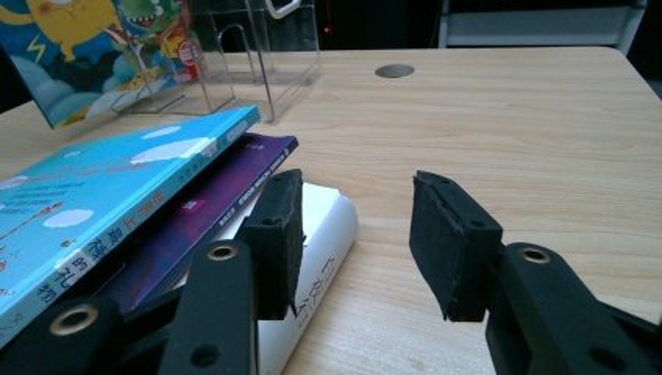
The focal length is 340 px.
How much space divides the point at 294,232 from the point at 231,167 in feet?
0.453

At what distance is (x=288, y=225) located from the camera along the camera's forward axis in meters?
0.077

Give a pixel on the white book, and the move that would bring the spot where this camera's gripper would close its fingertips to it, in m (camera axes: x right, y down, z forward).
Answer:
(327, 227), offset (-0.010, 0.014, 0.063)

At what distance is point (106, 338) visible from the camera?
0.052 m

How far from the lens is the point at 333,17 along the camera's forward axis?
1.986 m

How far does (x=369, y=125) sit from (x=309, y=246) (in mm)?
191

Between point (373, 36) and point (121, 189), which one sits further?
point (373, 36)

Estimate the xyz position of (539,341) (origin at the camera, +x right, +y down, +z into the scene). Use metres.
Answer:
(0.033, 0.024, 0.052)

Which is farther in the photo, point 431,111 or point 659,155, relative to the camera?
point 431,111

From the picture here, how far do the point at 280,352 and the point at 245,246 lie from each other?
0.298ft

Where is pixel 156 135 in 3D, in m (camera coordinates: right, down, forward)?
(-0.128, -0.038, 0.250)

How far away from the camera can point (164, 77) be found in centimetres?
44.8

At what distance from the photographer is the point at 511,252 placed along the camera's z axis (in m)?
0.069

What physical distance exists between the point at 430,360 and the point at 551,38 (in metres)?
1.853

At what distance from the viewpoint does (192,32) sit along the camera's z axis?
13.59 inches

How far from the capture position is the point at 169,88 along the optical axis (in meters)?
0.453

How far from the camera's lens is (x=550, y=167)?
0.806ft

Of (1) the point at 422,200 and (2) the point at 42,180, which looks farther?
(2) the point at 42,180
